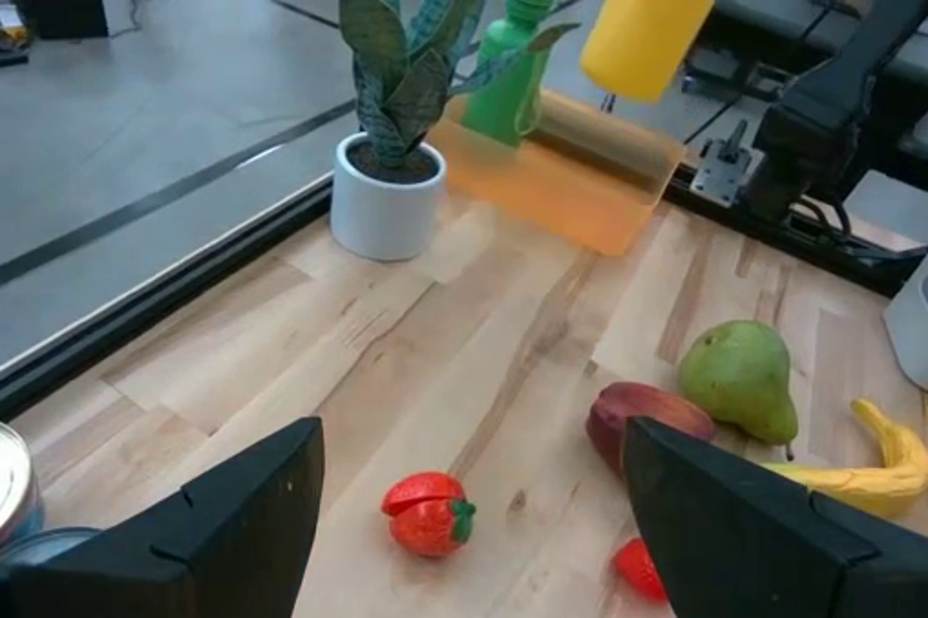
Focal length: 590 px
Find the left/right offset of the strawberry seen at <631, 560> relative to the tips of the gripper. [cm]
right by 10.8cm
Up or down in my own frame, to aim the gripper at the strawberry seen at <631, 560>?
down
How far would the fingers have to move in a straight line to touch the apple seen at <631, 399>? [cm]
roughly 30.2cm
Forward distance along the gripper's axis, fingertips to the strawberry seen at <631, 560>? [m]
roughly 0.178m
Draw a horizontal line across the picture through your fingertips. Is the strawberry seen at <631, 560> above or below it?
below
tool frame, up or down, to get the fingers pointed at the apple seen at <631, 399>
down
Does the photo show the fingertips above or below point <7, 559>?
above
